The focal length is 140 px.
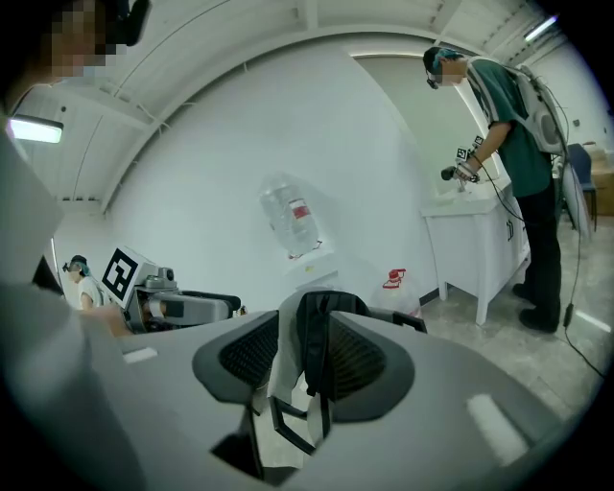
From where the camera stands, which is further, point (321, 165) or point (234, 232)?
point (234, 232)

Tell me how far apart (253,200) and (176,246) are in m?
0.94

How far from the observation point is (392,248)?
3.210 feet

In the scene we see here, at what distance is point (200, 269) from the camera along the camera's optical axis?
1135mm

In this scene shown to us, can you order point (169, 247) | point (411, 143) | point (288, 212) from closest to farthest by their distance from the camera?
1. point (288, 212)
2. point (411, 143)
3. point (169, 247)

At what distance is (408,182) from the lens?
0.91 m

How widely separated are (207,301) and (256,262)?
965 millimetres

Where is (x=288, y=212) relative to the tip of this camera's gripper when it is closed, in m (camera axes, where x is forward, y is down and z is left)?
(0.666, -0.218, 0.084)

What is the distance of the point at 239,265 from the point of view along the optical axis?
3.588ft

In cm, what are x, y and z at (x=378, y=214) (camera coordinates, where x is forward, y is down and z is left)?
(95.9, -20.3, -52.1)

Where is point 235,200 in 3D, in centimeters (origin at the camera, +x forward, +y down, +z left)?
(103.1, -32.2, 53.2)

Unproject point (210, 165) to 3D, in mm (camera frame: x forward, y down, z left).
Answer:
(1013, -652, 793)

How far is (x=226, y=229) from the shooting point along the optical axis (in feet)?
3.50

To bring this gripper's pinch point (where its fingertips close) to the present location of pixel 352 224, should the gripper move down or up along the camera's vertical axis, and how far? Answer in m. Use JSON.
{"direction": "up", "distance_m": 0.179}

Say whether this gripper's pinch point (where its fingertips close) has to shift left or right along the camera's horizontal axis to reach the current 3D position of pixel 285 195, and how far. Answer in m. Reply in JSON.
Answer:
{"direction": "left", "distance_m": 0.101}

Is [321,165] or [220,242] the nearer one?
[321,165]

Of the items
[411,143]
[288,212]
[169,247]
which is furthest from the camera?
[169,247]

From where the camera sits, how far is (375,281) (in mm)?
1017

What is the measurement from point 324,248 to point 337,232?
21.4 centimetres

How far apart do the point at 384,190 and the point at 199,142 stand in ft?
5.34

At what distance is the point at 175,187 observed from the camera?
1066 millimetres

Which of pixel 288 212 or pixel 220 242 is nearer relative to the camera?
pixel 288 212

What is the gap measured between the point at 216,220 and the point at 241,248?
0.32 metres

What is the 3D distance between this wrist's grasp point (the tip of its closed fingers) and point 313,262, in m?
0.65

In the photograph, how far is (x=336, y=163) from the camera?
94.1 centimetres

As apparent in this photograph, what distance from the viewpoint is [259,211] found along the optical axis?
1.03m

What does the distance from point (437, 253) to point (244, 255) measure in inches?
59.26
